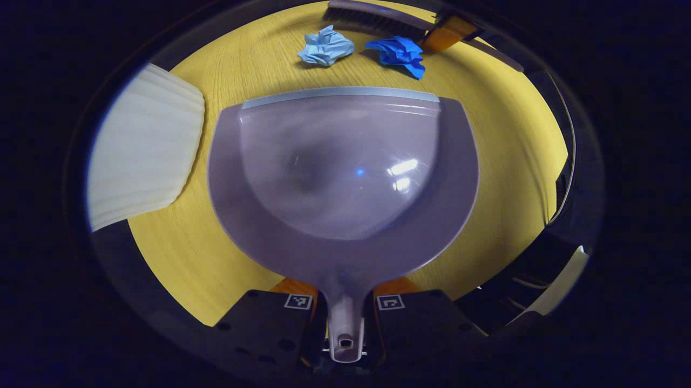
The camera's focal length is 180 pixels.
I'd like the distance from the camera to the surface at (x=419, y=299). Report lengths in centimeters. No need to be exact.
7 cm
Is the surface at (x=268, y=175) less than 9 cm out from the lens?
Nope
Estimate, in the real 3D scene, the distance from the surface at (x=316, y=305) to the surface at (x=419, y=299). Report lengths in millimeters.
51 mm
